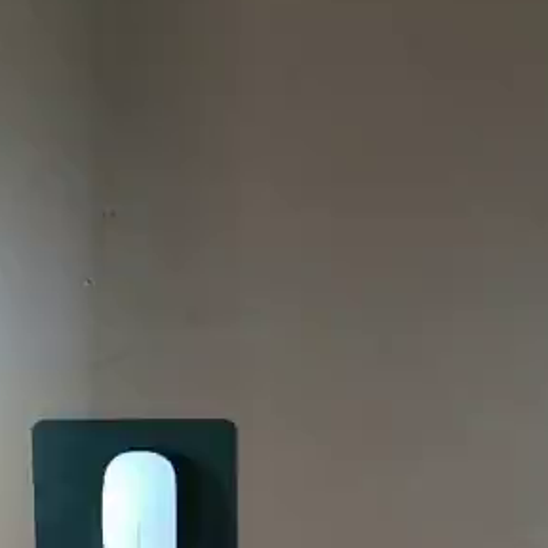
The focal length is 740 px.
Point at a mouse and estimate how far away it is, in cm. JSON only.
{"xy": [139, 516], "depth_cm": 56.5}
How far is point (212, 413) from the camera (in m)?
0.585
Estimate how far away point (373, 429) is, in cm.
58.7
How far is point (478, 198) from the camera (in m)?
0.571
